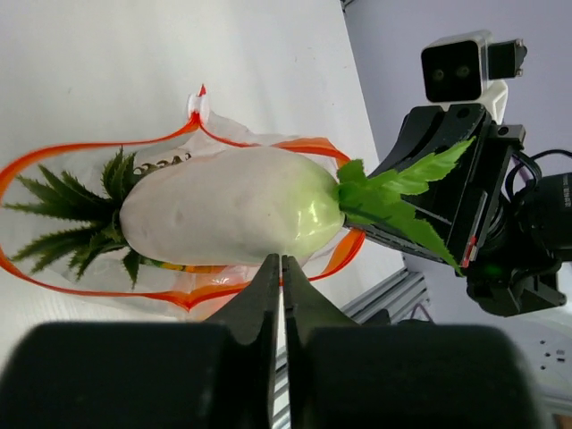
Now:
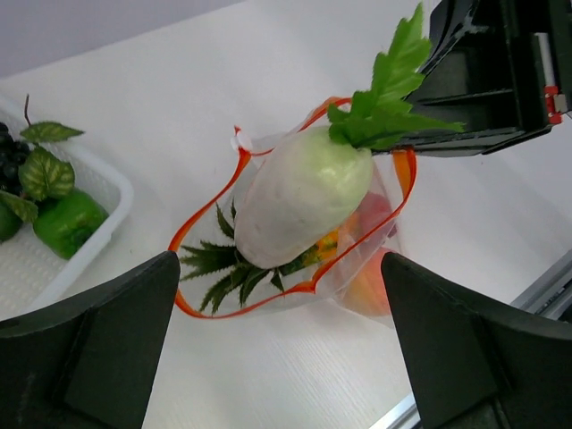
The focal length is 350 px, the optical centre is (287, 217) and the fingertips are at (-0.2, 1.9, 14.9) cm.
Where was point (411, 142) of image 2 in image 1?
[371, 229]
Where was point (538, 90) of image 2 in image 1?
[468, 236]
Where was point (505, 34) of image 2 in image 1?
[466, 176]
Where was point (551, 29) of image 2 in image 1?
[492, 194]
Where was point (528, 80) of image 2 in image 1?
[464, 223]
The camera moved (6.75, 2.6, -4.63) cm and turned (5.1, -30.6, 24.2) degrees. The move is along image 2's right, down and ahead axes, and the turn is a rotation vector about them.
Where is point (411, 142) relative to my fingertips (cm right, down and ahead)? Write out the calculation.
Match in image 1: (371, 229)
Lens distortion: small
Corrected for the turn = (371, 229) rotated by (-5.1, 30.6, -24.2) degrees = (624, 172)
Shift in x = 624 - 411 = 213 px
Pixels from centre = 624 - 287 = 337 px
Depth = (focal length · move right - pixels from centre · move ahead) / shift = (350 · 6.75 - 337 · (-4.63)) / 213 = (2362.5 - (-1560.31)) / 213 = 3922.81 / 213 = 18.4 cm
Right of the camera = (x - centre x) · depth / focal length = (411 - 287) · 18.4 / 350 = 6.5 cm
Down from the camera = (y - centre y) · depth / focal length = (142 - 217) · 18.4 / 350 = -3.9 cm
From the fingertips = (right, down, depth) - fingertips = (6.5, -3.9, 18.4) - (-0.2, 1.9, 14.9) = (6.7, -5.8, 3.5) cm
Is that point where the fingertips would close? no
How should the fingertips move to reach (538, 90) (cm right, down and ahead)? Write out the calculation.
Match in image 1: (468, 236)
Lens distortion: small
Corrected for the turn = (468, 236) rotated by (-5.1, 30.6, -24.2) degrees = (828, 107)
Shift in x = 828 - 538 = 290 px
Pixels from centre = 828 - 287 = 541 px
Depth = (focal length · move right - pixels from centre · move ahead) / shift = (350 · 6.75 - 541 · (-4.63)) / 290 = (2362.5 - (-2504.83)) / 290 = 4867.33 / 290 = 16.8 cm
Right of the camera ≈ 12.2 cm
Down from the camera ≈ -6.2 cm
From the fingertips = (right, down, depth) - fingertips = (12.2, -6.2, 16.8) - (-0.2, 1.9, 14.9) = (12.4, -8.1, 1.9) cm
Is that point where the fingertips would close? no
